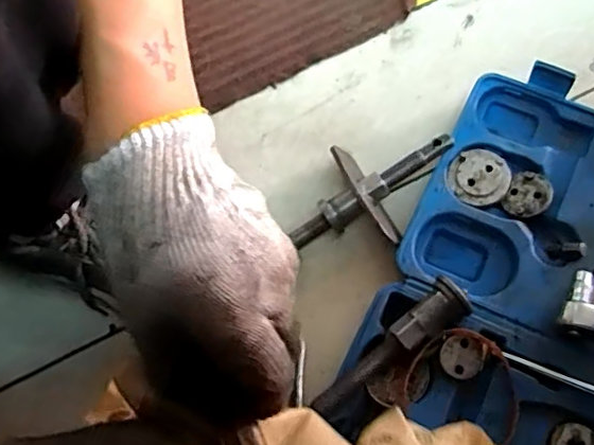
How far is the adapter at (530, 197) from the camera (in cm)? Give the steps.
Endpoints: (502, 199), (552, 199)
Actual size: about 4.1 cm
Size in pixels = 552 - 502 = 50 px
Focal length: about 600 px
Depth = focal length * actual size / size in pixels = 600 * 4.1 / 50 = 49.2 cm
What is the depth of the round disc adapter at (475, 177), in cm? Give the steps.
Endpoints: (446, 177), (512, 177)
Actual size: about 5.4 cm
Size in pixels = 512 - 446 = 66 px
Depth = focal length * actual size / size in pixels = 600 * 5.4 / 66 = 49.1 cm
